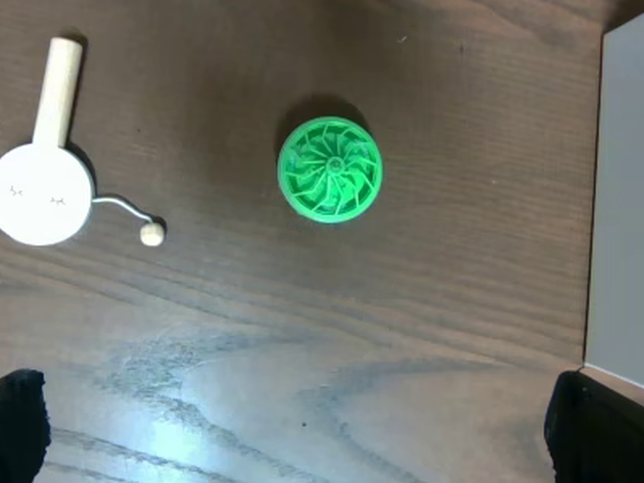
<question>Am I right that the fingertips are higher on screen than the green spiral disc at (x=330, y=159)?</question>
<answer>Nope.</answer>
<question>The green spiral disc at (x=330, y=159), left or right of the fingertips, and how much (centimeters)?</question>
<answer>Maybe 2.0 centimeters to the right.</answer>
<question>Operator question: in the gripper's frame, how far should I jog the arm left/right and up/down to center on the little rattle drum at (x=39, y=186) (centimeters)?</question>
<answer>Move 12.3 centimeters to the left and 2.9 centimeters down.</answer>
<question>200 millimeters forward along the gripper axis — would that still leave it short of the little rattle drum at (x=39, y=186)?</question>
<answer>nope</answer>
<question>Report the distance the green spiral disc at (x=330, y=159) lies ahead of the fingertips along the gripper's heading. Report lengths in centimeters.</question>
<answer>16.7 centimeters or so.</answer>
